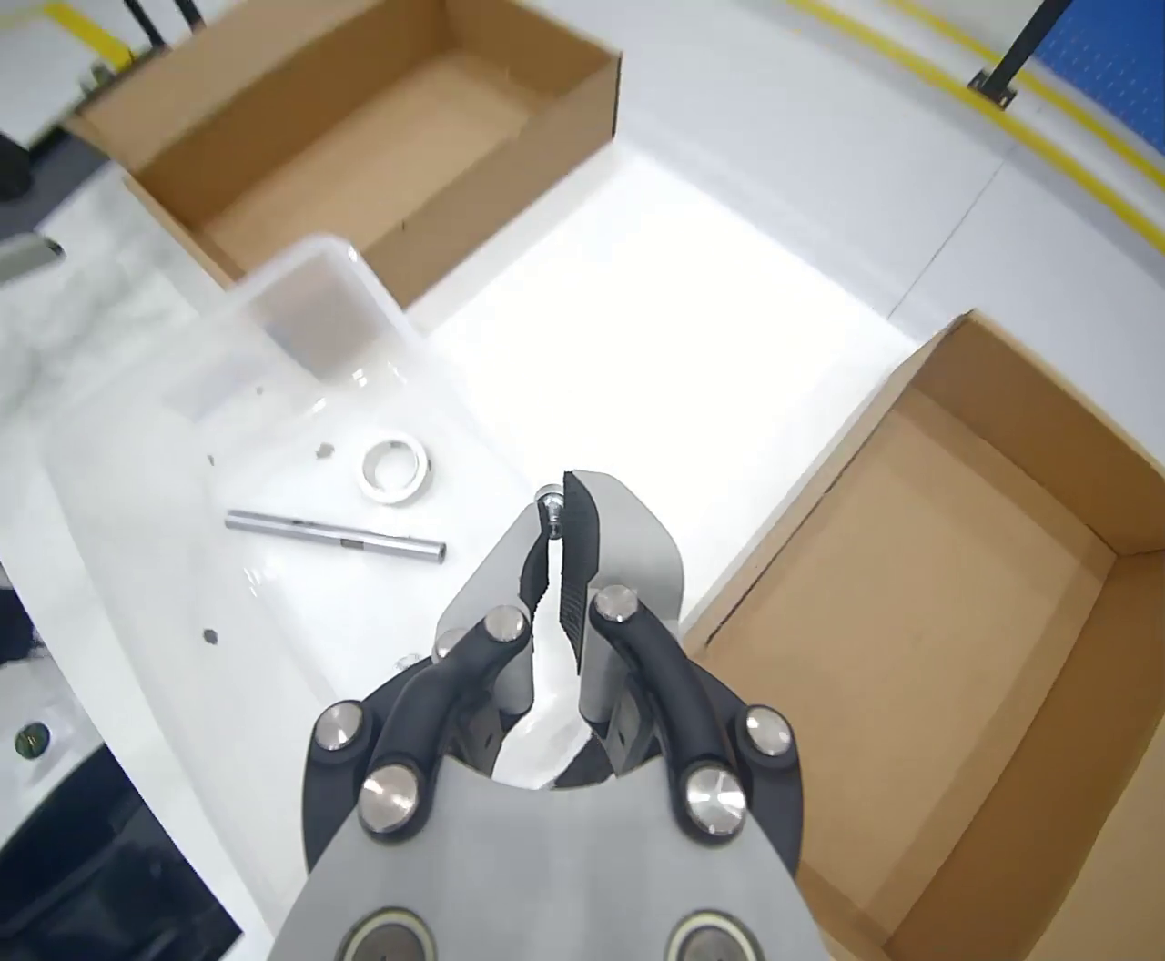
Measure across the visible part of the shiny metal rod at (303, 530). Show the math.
Physical size ~ 15.3 cm
Opposite edges: (225, 518), (445, 553)
Size in the image = sqrt((445 - 225)**2 + (553 - 518)**2) = 223 px
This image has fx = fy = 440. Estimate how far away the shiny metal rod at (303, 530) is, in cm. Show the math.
Depth = focal length * physical size / size in the image = 440 * 15.3 / 223 = 30.2 cm
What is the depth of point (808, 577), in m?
0.273
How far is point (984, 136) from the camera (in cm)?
110.0
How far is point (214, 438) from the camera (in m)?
0.286
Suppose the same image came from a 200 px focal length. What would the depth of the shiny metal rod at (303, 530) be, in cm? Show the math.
Depth = focal length * physical size / size in the image = 200 * 15.3 / 223 = 13.7 cm
